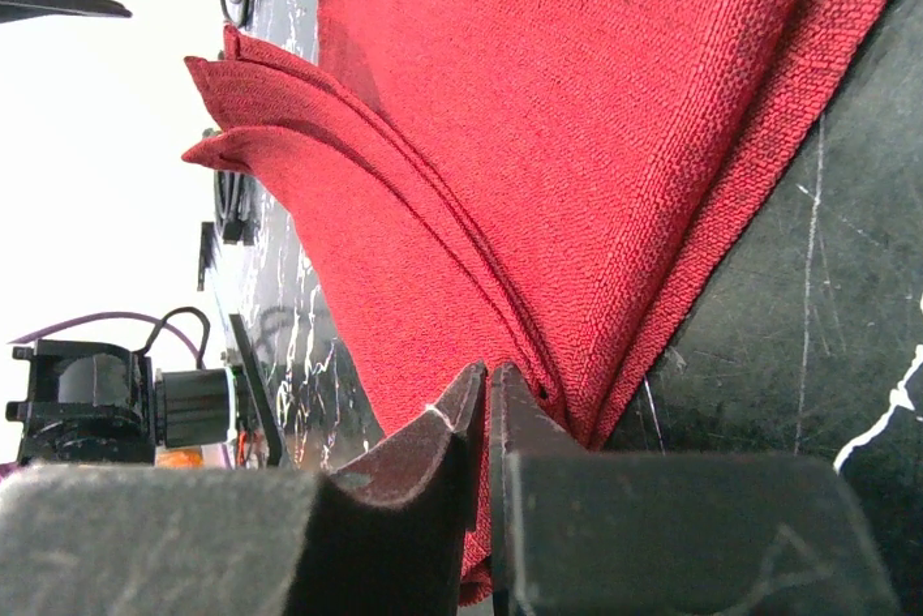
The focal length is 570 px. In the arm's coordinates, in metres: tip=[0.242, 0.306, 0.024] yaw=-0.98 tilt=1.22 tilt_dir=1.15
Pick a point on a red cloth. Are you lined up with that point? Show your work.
Red cloth: pixel (524, 152)
Where the gripper would land if lowered vertically: (512, 374)
Error right in the picture ≈ 0.011 m
Error up in the picture ≈ 0.058 m
Picture right, in the arm's axes = (cos(yaw), sin(yaw)) = (cos(-0.98), sin(-0.98)) = (0.557, -0.830)
Picture up, in the arm's axes = (-sin(yaw), cos(yaw)) = (0.830, 0.557)
Move = error right × picture right + error up × picture up = 0.011 × (0.557, -0.830) + 0.058 × (0.830, 0.557) = (0.054, 0.023) m
Target = tip + move = (0.242, 0.306) + (0.054, 0.023) = (0.296, 0.329) m
Distance to move = √(0.054² + 0.023²) = 0.059 m
Lined up (within 0.02 m)? 0.059 ≥ 0.02, so no
